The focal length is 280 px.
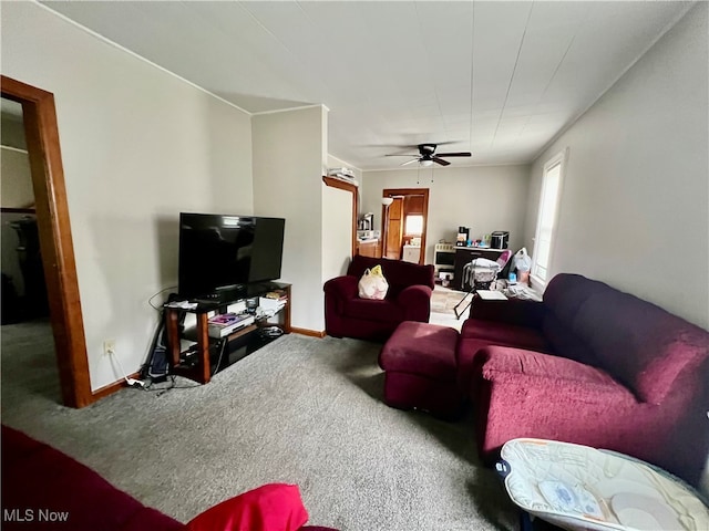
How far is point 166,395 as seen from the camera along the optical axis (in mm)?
2078

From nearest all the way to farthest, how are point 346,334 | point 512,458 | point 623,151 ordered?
point 512,458, point 623,151, point 346,334

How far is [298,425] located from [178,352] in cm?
130

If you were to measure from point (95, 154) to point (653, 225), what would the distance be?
3504 mm

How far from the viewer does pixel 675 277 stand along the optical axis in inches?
56.7

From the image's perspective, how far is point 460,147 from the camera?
4.34 m

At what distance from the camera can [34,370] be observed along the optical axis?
2.32 meters

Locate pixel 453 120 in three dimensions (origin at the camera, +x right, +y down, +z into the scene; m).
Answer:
(1.11, -1.63, 3.15)

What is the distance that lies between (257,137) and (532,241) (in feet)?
14.7

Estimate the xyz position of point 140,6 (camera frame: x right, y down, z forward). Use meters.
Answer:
(-1.19, -1.45, 1.57)

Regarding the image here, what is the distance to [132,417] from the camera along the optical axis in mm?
1824

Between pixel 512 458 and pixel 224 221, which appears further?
pixel 224 221

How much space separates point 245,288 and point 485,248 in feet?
14.6

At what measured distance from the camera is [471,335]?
6.93 ft

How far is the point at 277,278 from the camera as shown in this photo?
3119 mm

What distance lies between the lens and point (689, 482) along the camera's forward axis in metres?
1.22

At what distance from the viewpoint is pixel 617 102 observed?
2.14 metres

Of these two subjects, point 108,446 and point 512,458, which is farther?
point 108,446

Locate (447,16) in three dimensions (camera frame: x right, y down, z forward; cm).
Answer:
(51, -138, 156)

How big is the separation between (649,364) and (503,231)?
4.87 m

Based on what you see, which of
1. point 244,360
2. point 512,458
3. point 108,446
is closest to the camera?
point 512,458

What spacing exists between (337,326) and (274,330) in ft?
2.34

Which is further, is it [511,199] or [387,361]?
[511,199]
